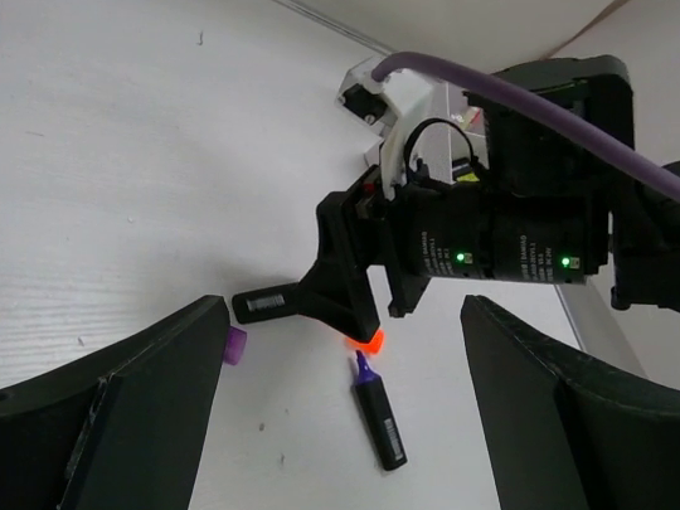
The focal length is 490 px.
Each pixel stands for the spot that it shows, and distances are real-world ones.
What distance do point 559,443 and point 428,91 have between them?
0.244 m

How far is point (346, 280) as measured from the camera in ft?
0.966

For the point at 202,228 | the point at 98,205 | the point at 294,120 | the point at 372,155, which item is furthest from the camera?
the point at 372,155

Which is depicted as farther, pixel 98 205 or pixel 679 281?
pixel 98 205

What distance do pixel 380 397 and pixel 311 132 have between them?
28.8cm

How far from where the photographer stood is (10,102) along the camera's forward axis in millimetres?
338

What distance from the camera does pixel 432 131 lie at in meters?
0.501

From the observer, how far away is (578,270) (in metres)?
0.253

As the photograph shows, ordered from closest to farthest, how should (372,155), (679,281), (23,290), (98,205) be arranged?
(679,281) < (23,290) < (98,205) < (372,155)

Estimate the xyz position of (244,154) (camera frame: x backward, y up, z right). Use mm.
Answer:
(-457, 93, -87)

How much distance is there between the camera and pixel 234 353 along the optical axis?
0.346m

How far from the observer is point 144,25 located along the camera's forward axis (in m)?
0.447

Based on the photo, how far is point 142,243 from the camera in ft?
1.160

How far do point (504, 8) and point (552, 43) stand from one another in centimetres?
16.2

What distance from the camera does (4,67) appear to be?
0.345 m

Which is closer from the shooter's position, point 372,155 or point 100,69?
point 100,69

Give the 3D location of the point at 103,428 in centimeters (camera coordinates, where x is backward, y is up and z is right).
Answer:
(-8.2, -2.8, -3.8)

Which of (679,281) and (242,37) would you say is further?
(242,37)

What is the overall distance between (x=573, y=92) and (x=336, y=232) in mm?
138

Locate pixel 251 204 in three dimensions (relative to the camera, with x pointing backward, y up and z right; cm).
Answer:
(-43.5, 4.4, -7.7)

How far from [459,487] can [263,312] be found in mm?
245

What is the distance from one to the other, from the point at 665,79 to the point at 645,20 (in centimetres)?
11.0

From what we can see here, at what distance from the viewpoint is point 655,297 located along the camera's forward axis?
0.229 meters
